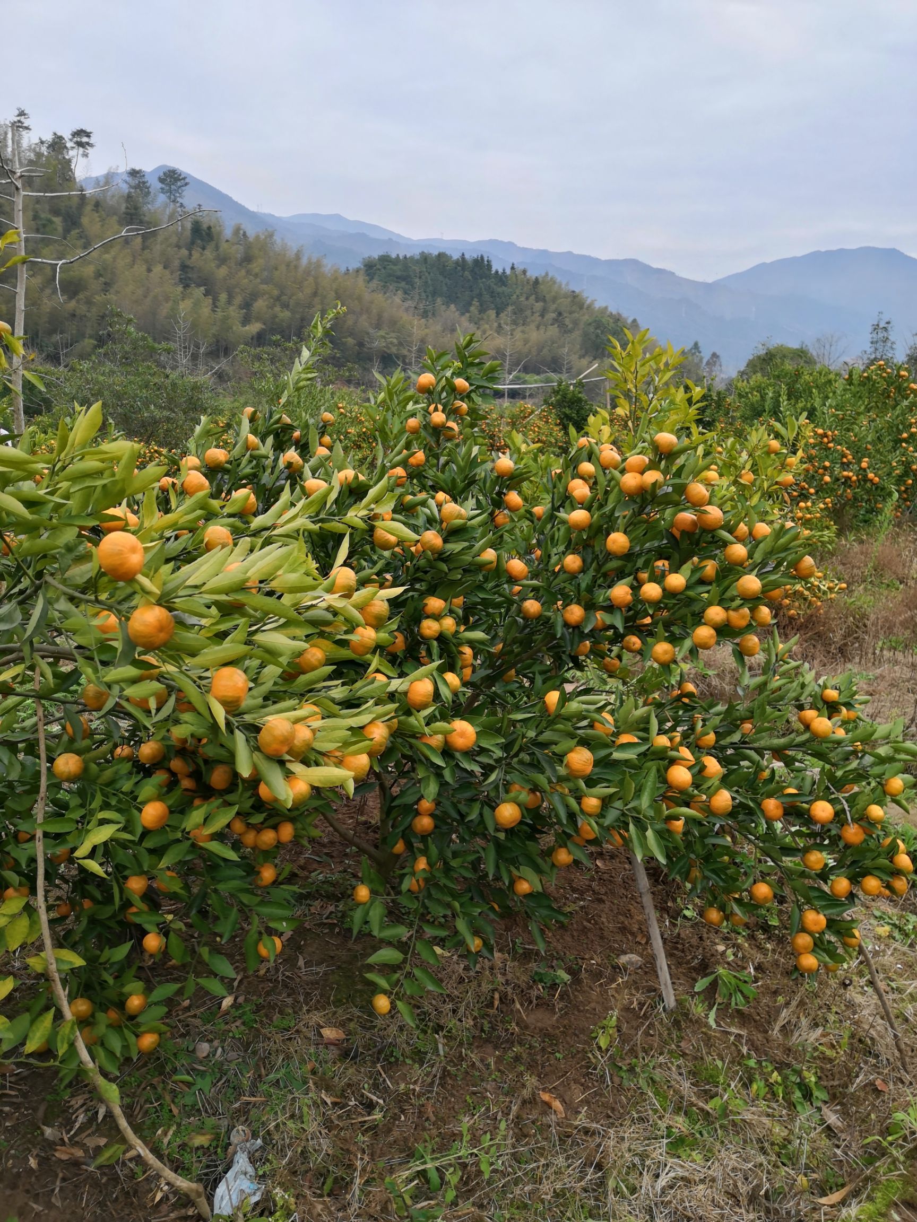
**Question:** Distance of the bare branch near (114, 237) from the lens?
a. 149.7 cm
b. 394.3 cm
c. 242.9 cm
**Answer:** b

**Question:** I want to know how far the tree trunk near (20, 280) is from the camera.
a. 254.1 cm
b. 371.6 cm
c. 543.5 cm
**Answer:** b

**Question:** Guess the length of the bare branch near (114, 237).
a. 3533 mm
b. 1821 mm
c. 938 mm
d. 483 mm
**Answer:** c

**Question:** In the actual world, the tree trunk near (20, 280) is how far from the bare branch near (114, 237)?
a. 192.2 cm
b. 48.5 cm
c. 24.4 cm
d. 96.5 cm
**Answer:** b

